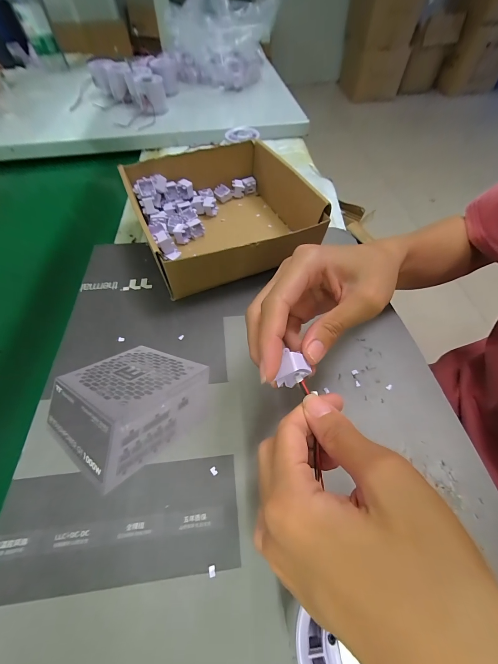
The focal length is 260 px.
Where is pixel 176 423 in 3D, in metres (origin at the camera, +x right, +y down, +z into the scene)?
(-0.063, 0.080, 0.230)

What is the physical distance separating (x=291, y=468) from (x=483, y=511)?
0.186 meters

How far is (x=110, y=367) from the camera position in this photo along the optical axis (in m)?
0.257

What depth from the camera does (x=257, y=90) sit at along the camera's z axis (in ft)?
2.219

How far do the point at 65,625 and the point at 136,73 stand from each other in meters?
0.842

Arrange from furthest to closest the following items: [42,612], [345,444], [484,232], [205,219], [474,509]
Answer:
1. [205,219]
2. [484,232]
3. [474,509]
4. [42,612]
5. [345,444]

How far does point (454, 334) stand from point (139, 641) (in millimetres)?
1228

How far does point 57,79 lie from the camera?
81.2 cm

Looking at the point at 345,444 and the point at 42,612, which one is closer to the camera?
the point at 345,444

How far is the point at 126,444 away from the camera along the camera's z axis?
21.7 centimetres

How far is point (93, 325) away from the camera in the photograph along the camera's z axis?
0.288 metres

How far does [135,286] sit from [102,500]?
0.221m

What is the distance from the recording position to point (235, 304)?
306 mm

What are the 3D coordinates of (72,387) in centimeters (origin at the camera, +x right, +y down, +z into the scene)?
(-16.4, 5.1, 24.4)

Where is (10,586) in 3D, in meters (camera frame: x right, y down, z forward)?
(-0.152, 0.163, 0.168)

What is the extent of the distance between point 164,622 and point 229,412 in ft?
0.442

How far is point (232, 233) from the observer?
0.380m

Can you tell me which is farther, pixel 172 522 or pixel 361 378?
pixel 361 378

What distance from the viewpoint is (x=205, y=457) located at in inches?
8.51

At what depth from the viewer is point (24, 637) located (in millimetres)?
155

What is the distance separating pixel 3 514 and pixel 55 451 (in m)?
0.046

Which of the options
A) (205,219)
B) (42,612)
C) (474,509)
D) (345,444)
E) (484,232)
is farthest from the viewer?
(205,219)

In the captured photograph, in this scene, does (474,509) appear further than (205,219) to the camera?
No
